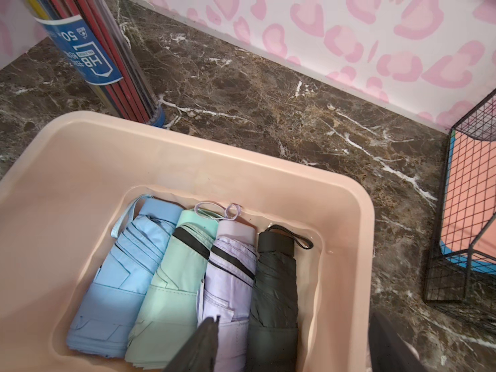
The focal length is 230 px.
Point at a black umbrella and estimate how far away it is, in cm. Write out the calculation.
Location: (271, 352)
Edges: (250, 309), (297, 316)
Size in the image = √((297 − 250)² + (316 − 309)²) = 48 px
Physical size ≈ 5.0 cm
Depth = focal length × physical size / size in the image = 230 × 5.0 / 48 = 24.0 cm
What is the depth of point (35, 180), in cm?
18.7
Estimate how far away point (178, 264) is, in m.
0.25
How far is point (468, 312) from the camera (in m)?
0.30
